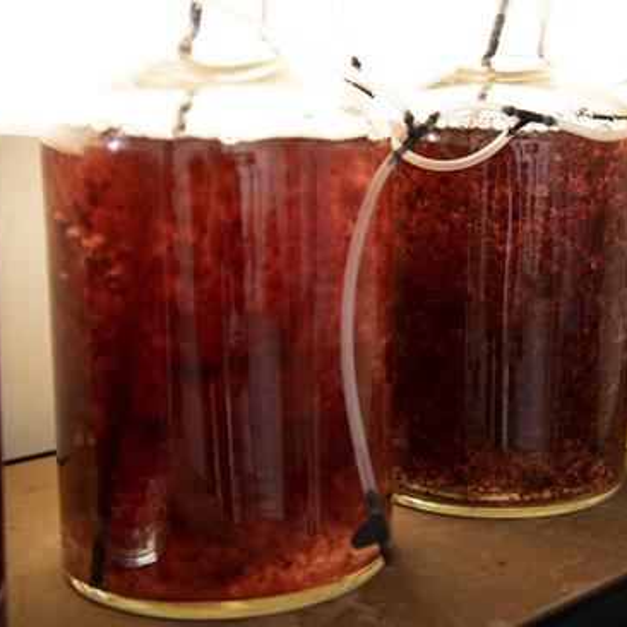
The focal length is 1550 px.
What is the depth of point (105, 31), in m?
1.329
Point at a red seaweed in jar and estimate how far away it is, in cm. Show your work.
Pixel: (211, 369)
Endpoints: (204, 139), (218, 615)
Size in pixels = √((218 - 204)² + (615 - 139)²) = 476 px
Real size ≈ 34.0 cm
Distance = focal length · real size / size in pixels = 1550 · 34.0 / 476 = 110.7 cm
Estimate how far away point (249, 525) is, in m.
1.116
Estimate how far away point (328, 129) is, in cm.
112.9
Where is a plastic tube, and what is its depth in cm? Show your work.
Pixel: (352, 324)
Endpoints: (365, 492), (382, 160)
Size in pixels = √((382 - 365)² + (492 - 160)²) = 332 px
Real size ≈ 23.9 cm
Distance = focal length · real size / size in pixels = 1550 · 23.9 / 332 = 111.6 cm
